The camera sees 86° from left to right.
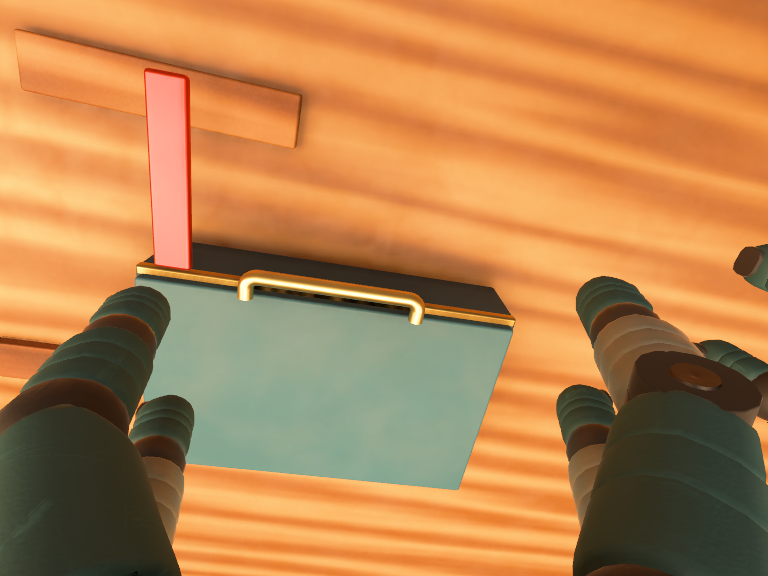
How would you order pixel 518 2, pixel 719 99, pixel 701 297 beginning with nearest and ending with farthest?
pixel 518 2, pixel 719 99, pixel 701 297

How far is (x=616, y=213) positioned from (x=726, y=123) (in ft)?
0.257

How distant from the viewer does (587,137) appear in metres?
0.254

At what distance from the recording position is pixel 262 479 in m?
0.364

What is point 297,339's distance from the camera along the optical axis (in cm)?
23.9

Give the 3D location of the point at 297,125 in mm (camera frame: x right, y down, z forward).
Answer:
(-50, -94, 239)

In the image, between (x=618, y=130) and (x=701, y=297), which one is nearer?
(x=618, y=130)

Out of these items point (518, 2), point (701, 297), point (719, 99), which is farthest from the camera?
point (701, 297)

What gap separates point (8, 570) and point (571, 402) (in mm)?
127

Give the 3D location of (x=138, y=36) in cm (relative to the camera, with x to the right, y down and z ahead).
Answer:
(-13.3, -13.7, 22.4)

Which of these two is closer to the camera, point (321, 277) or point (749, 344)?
point (321, 277)

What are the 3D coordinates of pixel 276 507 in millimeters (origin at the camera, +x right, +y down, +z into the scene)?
(-99, 201, 379)

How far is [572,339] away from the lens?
0.314 meters

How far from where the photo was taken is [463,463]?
11.18 inches

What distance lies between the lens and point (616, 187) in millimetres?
267

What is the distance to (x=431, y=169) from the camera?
0.258 metres

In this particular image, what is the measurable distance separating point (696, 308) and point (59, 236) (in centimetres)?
44.7

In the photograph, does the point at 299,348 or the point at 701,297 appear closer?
the point at 299,348

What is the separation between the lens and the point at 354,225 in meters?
0.272

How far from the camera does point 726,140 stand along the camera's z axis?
257mm

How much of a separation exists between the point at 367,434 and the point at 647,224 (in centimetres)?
23.4

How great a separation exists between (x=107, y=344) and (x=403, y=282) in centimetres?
20.1

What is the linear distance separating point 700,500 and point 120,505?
0.220ft
